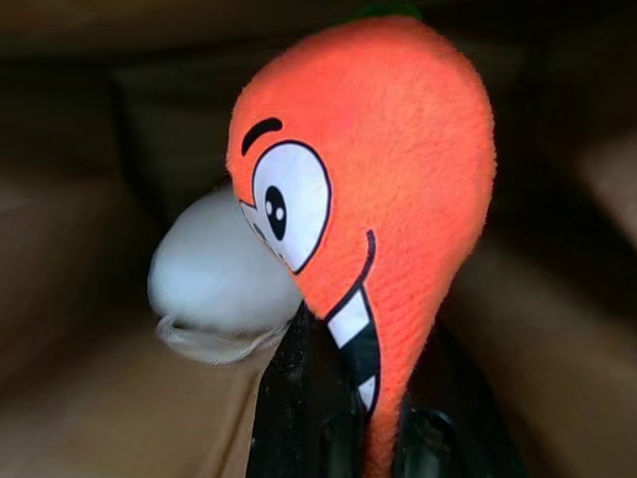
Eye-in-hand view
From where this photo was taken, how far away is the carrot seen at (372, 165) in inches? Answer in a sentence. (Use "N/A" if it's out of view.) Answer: Measured from the camera, the carrot seen at (372, 165) is 2.5 inches away.
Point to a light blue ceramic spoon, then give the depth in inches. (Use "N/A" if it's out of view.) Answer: N/A
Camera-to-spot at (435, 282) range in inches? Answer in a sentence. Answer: The scene depth at the spot at (435, 282) is 2.5 inches.
